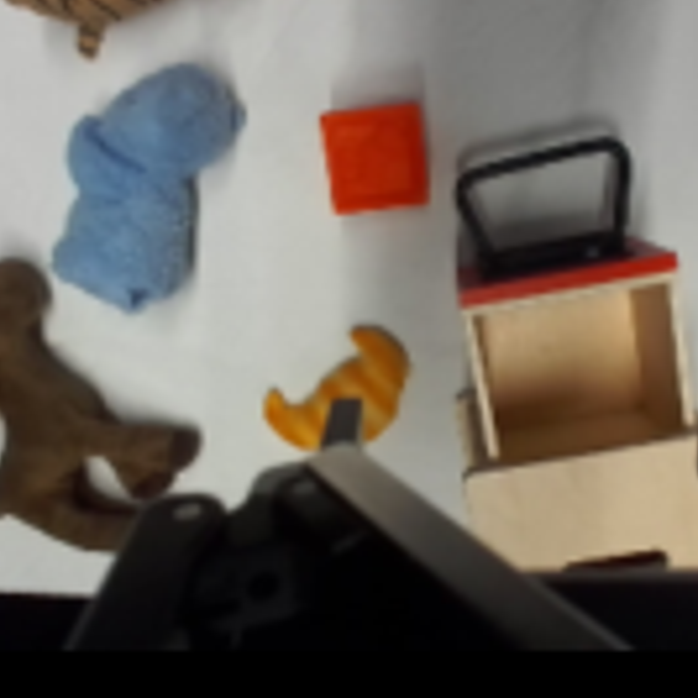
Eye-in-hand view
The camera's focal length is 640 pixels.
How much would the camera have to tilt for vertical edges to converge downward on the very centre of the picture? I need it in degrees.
22
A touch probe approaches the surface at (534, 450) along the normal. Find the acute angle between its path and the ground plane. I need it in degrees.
11
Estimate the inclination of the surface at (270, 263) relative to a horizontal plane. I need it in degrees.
0
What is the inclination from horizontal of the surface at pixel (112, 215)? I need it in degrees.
22
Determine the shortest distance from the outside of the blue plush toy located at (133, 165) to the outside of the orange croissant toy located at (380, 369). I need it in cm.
10.4
